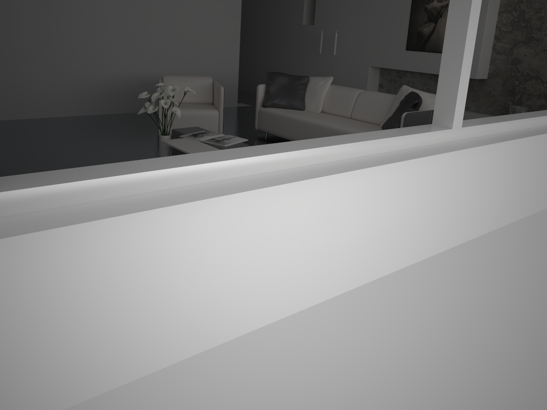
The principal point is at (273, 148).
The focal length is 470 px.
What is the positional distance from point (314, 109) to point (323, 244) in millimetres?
3727

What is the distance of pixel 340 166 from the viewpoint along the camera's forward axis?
1676 millimetres

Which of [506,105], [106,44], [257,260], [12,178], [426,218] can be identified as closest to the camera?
[12,178]

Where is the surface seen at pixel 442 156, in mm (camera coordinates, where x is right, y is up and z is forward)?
(1006, -48, 2797)

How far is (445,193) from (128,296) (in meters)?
2.02

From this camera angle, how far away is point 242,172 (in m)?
1.49

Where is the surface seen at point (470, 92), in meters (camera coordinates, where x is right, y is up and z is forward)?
(2.79, 0.79, 6.65)

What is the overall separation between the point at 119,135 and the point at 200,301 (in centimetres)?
416

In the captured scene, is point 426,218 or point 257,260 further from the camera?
point 426,218

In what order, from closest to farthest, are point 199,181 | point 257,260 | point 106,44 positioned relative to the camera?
point 199,181 < point 257,260 < point 106,44

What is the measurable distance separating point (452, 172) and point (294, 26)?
21.7 ft

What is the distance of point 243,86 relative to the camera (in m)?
10.6

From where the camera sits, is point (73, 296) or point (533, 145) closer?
point (73, 296)

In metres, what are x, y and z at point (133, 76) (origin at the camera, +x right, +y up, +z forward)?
(-2.09, 1.08, 7.04)

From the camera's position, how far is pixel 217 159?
144 cm

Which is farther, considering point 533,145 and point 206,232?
point 533,145

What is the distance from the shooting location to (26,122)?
606 centimetres

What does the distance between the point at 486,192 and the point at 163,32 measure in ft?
17.8

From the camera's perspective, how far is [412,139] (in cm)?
202

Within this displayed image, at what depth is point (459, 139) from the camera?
226 cm

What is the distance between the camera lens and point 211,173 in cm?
142

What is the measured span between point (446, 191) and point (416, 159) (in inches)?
17.5

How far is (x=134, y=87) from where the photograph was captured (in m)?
7.09
